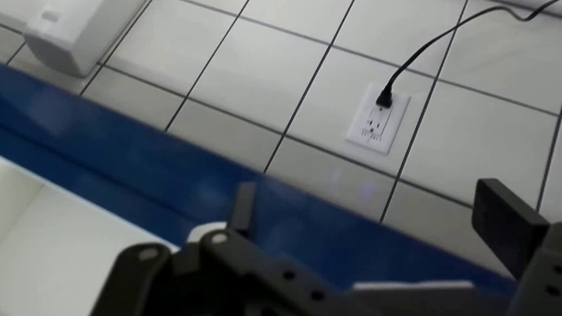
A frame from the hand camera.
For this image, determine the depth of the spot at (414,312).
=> 3.5in
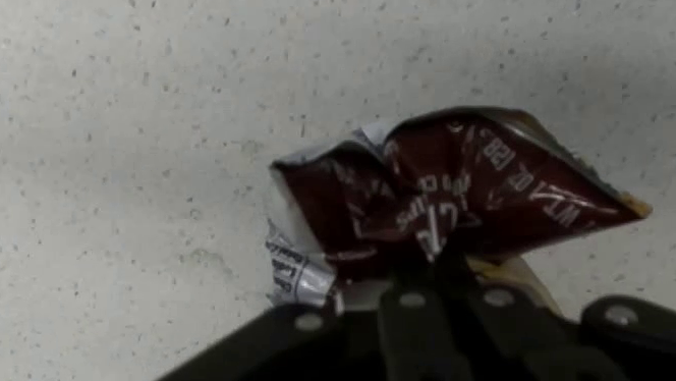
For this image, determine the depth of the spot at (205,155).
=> 12.5in
